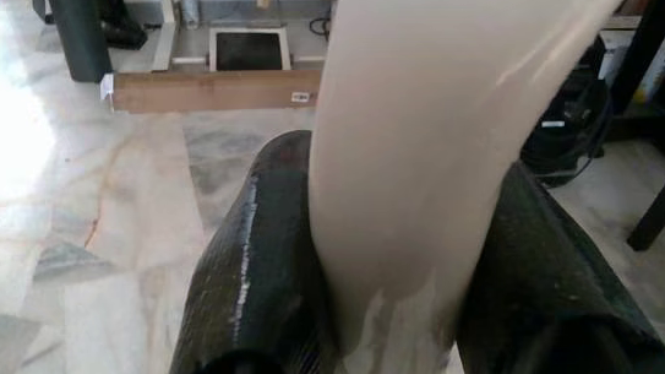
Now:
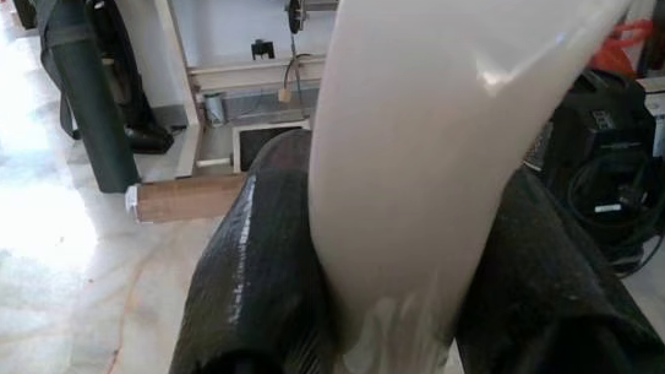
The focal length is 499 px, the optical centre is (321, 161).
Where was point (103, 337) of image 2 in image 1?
[82, 209]
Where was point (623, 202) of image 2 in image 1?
[567, 117]
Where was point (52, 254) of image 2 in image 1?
[26, 133]
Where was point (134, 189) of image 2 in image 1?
[110, 77]
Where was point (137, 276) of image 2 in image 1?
[114, 159]
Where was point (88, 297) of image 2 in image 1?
[65, 174]
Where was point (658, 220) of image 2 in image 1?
[593, 138]
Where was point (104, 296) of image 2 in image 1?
[81, 174]
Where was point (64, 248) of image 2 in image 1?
[38, 129]
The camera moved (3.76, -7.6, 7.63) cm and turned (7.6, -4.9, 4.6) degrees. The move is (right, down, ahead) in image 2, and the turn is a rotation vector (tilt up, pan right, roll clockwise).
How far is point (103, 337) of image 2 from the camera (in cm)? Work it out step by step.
In image 1: (82, 209)
Lens distortion: small
Corrected for the turn = (82, 209) rotated by (-7.6, 4.9, -4.6) degrees = (135, 291)
Disparity in y = 291 - 337 = -46 px
Pixels from centre = 291 - 161 = 130 px
Depth = (focal length * move down - pixels from centre * move ahead) / disparity = (499 * (-7.6) - 130 * 7.63) / (-46) = (-3792.4 - 991.9) / (-46) = -4784.3 / (-46) = 104.0 cm
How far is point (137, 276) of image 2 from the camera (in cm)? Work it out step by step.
In image 1: (114, 159)
Lens distortion: small
Corrected for the turn = (114, 159) rotated by (-7.6, 4.9, -4.6) degrees = (164, 239)
Disparity in y = 239 - 276 = -37 px
Pixels from centre = 239 - 161 = 78 px
Depth = (focal length * move down - pixels from centre * move ahead) / disparity = (499 * (-7.6) - 78 * 7.63) / (-37) = (-3792.4 - 595.14) / (-37) = -4387.54 / (-37) = 118.6 cm
